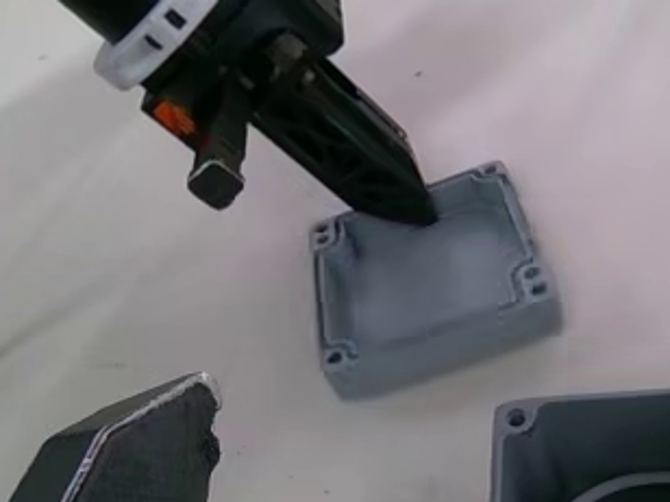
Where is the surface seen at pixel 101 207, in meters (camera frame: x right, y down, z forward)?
(-0.088, -0.016, 0.337)

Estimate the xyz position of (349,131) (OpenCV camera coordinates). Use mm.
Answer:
(5, -37, 268)

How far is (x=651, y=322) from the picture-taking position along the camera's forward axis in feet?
0.78

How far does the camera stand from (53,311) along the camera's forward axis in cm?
30.6

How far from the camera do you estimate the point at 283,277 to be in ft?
0.94

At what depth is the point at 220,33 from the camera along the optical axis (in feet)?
0.81

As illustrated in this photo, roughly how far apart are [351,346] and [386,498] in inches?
1.97

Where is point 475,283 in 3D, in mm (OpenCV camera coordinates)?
(44, 10, 262)

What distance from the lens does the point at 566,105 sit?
315 mm

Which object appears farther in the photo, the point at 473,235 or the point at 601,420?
the point at 473,235

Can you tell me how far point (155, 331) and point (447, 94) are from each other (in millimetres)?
143

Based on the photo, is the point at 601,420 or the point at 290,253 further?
the point at 290,253

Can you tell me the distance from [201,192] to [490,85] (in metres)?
0.15

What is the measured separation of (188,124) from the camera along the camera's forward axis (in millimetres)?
258

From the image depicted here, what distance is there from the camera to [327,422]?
243mm

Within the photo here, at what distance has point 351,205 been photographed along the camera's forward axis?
287mm

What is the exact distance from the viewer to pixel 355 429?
23.9 cm

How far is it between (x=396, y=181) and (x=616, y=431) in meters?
0.12

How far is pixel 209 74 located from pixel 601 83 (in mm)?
154

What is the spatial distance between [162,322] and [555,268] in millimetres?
129

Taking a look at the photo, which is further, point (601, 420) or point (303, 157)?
point (303, 157)
